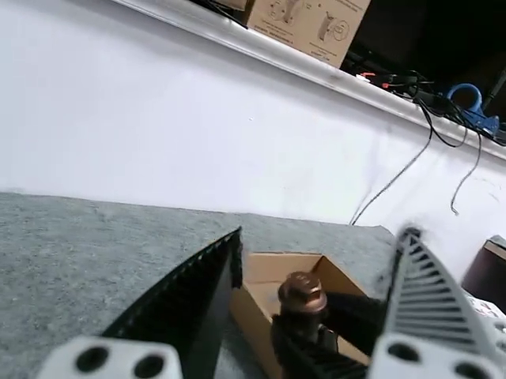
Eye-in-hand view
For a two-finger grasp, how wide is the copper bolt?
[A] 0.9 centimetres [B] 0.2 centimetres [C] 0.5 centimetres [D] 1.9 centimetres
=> [D] 1.9 centimetres
